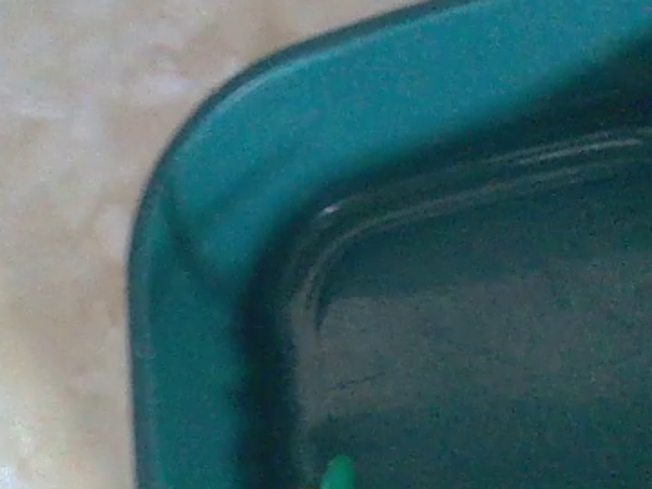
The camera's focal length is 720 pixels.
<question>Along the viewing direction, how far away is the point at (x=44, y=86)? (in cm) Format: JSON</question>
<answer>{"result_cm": 26.9}</answer>
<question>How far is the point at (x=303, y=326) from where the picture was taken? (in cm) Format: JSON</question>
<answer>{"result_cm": 20.2}</answer>
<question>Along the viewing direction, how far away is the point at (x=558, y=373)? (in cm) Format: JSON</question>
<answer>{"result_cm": 18.3}</answer>
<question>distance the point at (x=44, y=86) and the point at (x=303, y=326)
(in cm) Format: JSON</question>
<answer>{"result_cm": 14.5}</answer>
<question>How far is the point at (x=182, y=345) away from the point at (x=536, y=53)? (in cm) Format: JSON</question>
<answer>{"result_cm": 10.6}</answer>
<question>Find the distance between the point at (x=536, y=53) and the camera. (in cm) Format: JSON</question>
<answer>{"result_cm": 16.8}</answer>
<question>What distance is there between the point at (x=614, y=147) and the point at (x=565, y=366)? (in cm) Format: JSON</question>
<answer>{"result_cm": 6.1}</answer>
